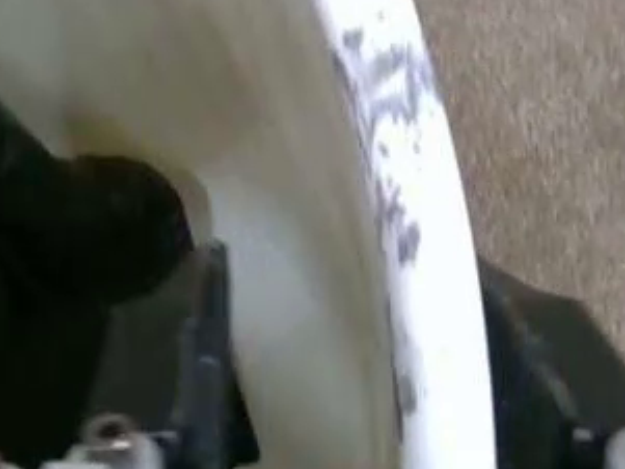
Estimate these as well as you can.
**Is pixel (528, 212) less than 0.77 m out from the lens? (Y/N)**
Y

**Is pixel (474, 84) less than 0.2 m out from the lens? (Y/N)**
N

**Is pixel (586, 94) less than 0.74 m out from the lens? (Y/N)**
Y

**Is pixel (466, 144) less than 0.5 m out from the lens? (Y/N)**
Y

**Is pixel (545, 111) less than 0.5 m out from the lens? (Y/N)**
Y

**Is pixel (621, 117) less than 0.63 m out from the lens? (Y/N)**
Y

